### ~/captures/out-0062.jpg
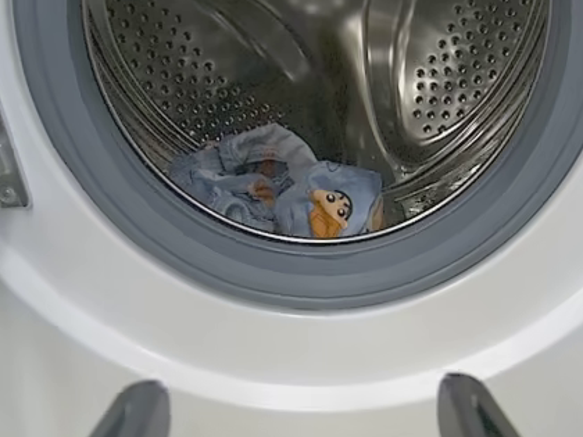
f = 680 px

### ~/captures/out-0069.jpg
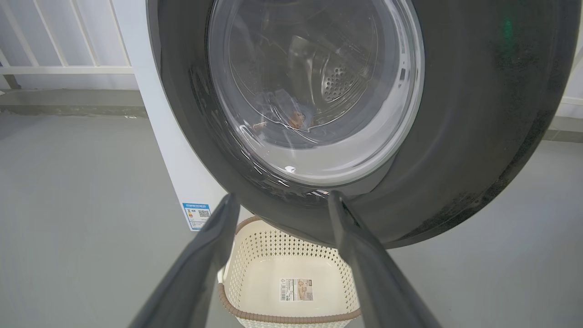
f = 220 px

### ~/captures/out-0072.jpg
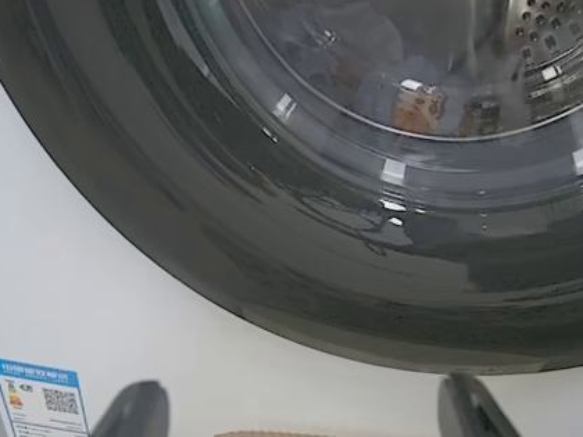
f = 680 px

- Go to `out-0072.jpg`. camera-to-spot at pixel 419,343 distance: 37 centimetres
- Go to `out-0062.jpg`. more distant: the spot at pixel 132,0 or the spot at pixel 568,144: the spot at pixel 132,0
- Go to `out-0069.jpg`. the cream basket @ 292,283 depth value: 52 centimetres
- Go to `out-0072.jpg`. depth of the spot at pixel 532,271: 35 centimetres
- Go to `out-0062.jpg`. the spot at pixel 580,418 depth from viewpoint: 47 centimetres
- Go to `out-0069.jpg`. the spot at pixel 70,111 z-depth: 102 centimetres
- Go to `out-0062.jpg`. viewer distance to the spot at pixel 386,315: 45 centimetres
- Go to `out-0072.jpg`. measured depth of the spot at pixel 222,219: 36 centimetres
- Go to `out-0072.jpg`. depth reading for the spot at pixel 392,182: 36 centimetres
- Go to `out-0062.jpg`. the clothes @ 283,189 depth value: 60 centimetres
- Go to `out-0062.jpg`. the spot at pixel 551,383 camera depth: 45 centimetres
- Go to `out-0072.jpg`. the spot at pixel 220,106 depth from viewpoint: 35 centimetres
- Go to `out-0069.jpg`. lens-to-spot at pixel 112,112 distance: 101 centimetres
